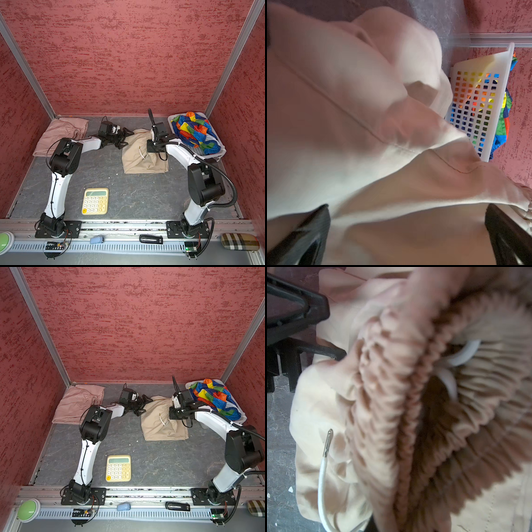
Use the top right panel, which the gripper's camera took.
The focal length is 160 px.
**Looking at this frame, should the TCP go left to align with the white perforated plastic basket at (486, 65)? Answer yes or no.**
no

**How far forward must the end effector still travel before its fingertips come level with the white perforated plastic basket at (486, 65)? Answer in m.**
0.238 meters

